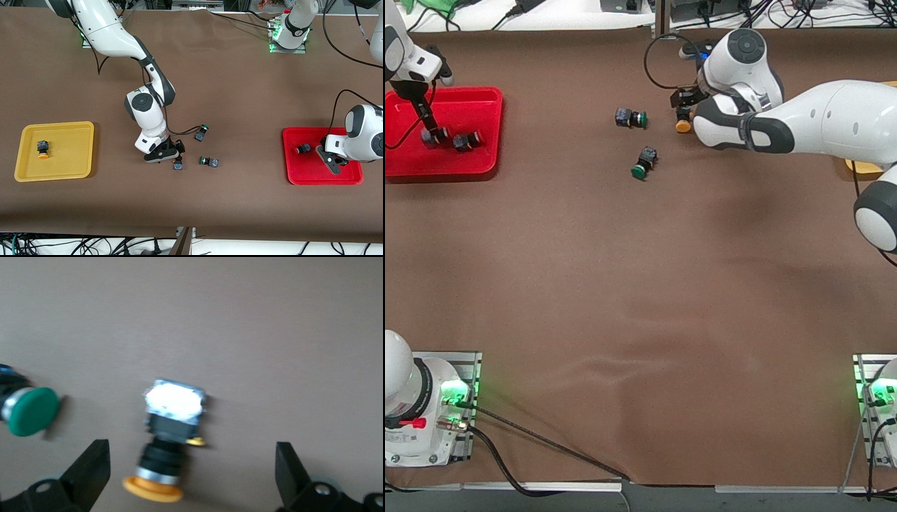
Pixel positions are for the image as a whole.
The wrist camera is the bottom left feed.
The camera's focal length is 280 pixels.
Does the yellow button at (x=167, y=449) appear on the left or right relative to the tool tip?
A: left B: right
A: left
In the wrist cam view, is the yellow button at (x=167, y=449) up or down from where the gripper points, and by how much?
Down by 0.012 m.
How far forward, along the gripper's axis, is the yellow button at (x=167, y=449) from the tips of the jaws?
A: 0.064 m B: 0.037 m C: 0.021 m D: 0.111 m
C: 0.021 m
